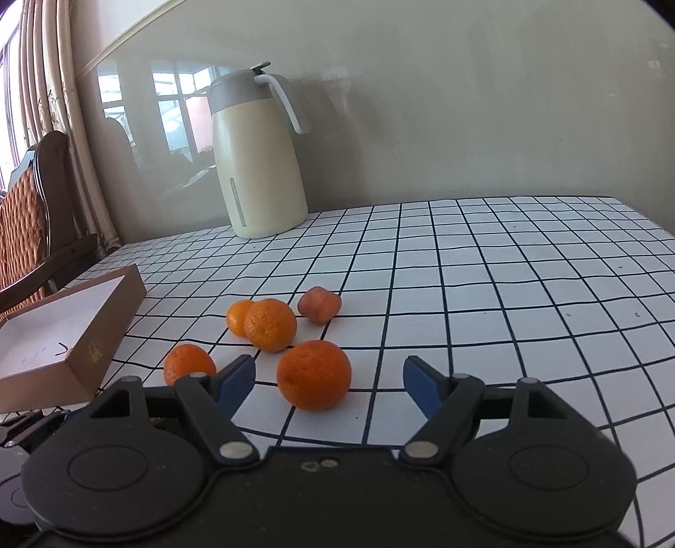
Range to the spot at pixel (176, 221) in m?
0.68
Can you tell how far the spot at pixel (190, 382) is from the camera in m?
0.09
How far is the spot at pixel (534, 84) from where the picture was taken in m?
0.37
Can you tell how far the spot at pixel (193, 42) is from the camera in m?
0.46
Say how far the spot at pixel (534, 84) is from the spot at pixel (193, 42). I need it in m.
0.66
Tell me how far it is between the spot at pixel (147, 312) and the spot at pixel (134, 413). I need it in m.
0.33
I need to know: is the spot at pixel (201, 320) nearer the camera than the spot at pixel (134, 413) is? True or false?
false
Guess how far the spot at pixel (147, 312) is from the lens. I need it in m.
0.34
